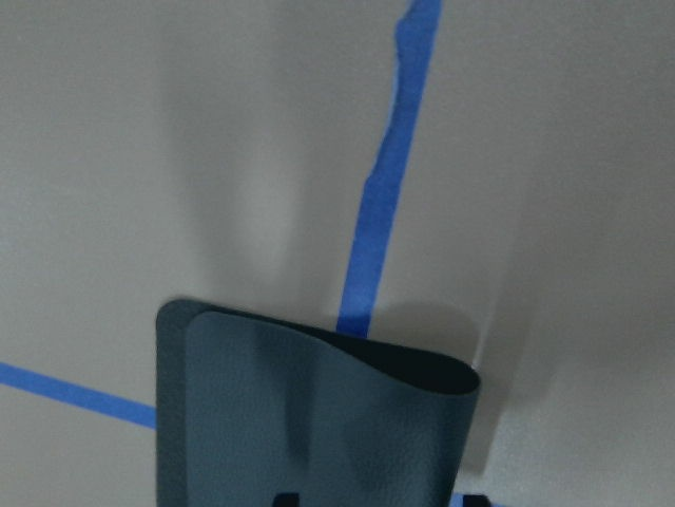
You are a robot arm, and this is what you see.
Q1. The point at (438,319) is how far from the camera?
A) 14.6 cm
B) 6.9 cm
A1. A

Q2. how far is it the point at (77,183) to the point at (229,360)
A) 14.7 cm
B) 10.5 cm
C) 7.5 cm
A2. C

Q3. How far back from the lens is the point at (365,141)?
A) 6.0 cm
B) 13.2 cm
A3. B

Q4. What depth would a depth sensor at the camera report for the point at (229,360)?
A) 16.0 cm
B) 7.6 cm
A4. A

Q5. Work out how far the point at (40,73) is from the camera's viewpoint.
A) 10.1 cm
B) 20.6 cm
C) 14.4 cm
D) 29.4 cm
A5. C

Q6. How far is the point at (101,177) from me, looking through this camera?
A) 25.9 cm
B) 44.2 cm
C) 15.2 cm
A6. C

